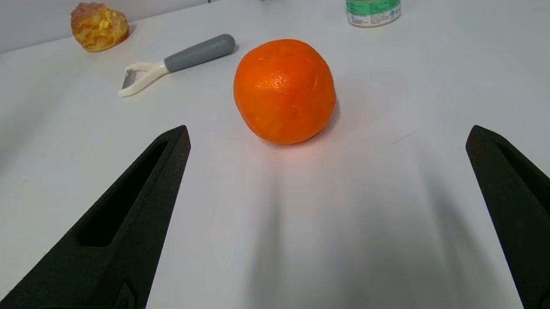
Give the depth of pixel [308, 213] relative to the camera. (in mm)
224
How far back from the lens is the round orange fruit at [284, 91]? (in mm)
232
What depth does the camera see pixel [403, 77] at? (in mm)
304
